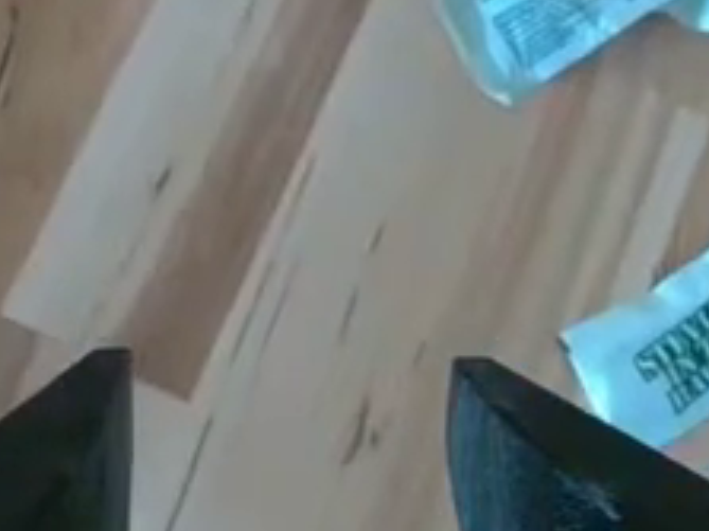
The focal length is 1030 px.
<question>In this image, which is closer: the point at x=119, y=20 or the point at x=631, y=65?</question>
<answer>point at x=119, y=20</answer>
<question>What's the depth to the point at x=408, y=208? Give it in inches. Number only.</question>
<answer>9.2</answer>
<question>Please report the distance between the lens and the point at x=46, y=68. Give it in inches. Number only.</question>
<answer>8.3</answer>
<question>How far from the point at x=427, y=252 is the point at x=119, y=20? Give it in inches. Number only.</question>
<answer>3.3</answer>
<question>Find the distance between the point at x=427, y=252 and the camera. Give it in inches. Number only.</question>
<answer>9.2</answer>
<question>Guess how far the point at x=306, y=313 is from the lens. Give it in inches. Number only.</question>
<answer>8.8</answer>
<question>how far apart the point at x=46, y=68 and the point at x=631, y=65
Give it in inches. Number only.</question>
<answer>5.4</answer>
<question>I want to know how far the point at x=497, y=198 is from the camera. Give it in inches. Number only.</question>
<answer>9.5</answer>
